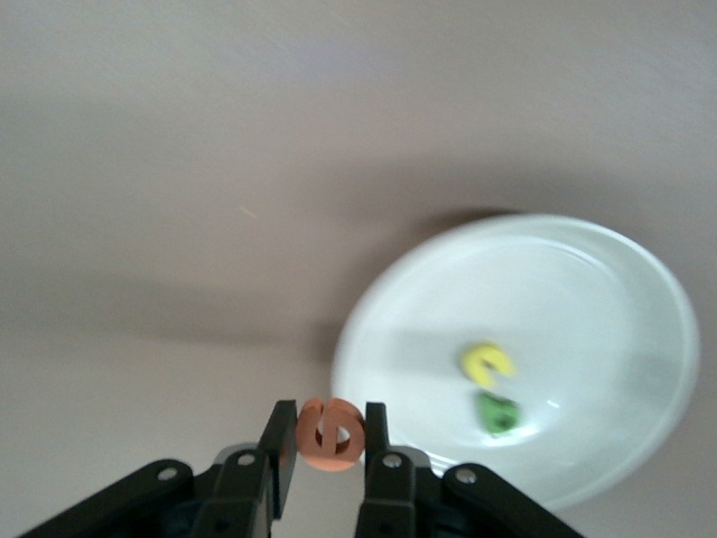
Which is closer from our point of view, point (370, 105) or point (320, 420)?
point (320, 420)

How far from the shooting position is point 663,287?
8.83 inches

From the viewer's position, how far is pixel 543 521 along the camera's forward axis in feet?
0.30

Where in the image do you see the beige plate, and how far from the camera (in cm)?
(627, 303), 24.0 cm

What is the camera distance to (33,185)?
22.6cm

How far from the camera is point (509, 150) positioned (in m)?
0.22

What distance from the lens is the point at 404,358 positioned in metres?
0.26

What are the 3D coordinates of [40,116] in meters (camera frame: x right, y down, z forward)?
(-0.159, -0.077, 0.214)

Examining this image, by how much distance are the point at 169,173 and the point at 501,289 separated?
0.19 m

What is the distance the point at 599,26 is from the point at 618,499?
30.4 centimetres

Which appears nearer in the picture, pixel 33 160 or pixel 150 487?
pixel 150 487

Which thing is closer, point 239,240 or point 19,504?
point 239,240

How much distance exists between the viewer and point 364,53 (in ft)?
0.67

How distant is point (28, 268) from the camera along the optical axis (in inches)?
9.51

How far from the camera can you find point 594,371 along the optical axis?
0.857 feet

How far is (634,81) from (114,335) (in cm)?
31.4

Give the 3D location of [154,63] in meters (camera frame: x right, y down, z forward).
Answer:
(-0.099, -0.099, 0.206)

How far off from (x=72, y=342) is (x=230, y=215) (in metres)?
0.13
